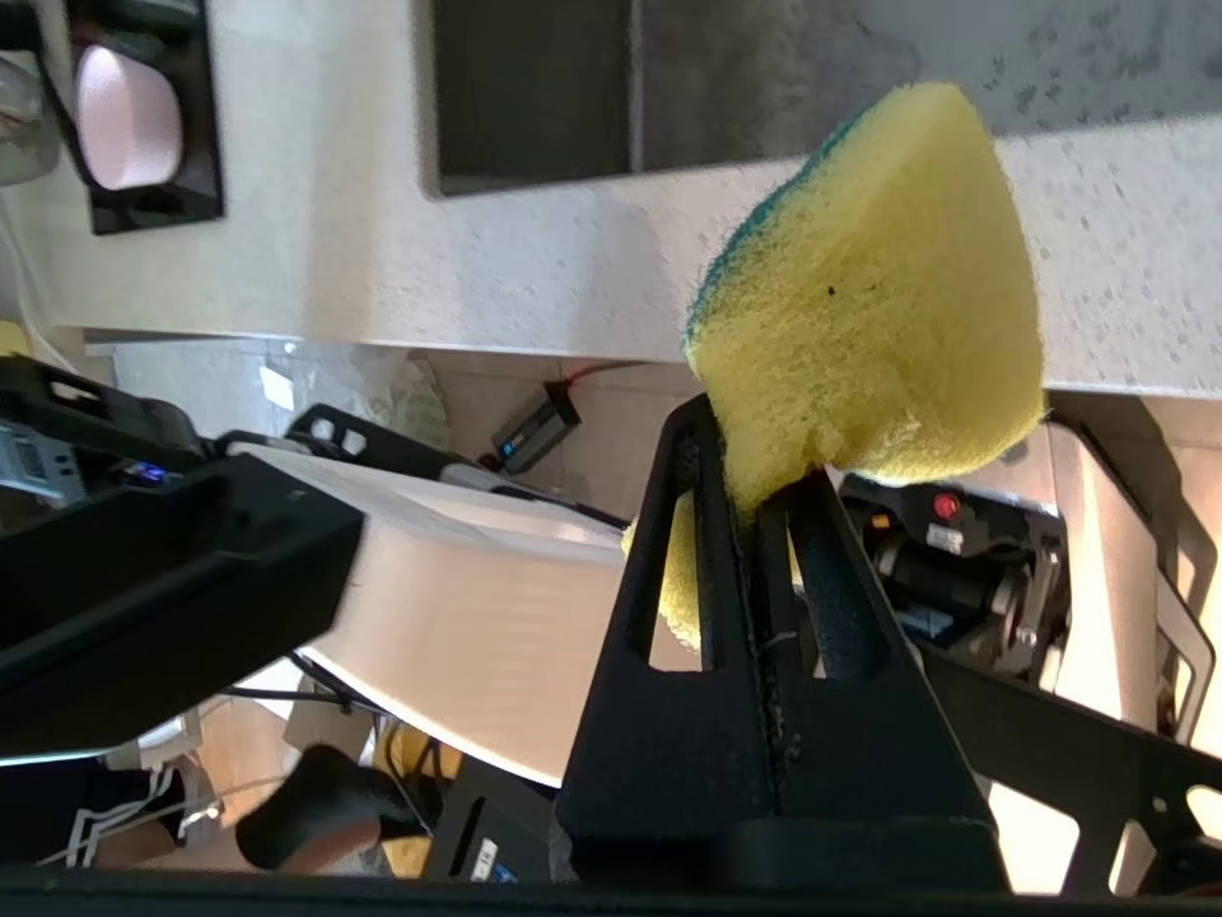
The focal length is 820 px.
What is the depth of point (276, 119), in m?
0.675
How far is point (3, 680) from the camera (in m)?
0.213
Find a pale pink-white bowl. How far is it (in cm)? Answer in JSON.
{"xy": [127, 116], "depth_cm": 73.5}
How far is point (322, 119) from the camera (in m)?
0.633
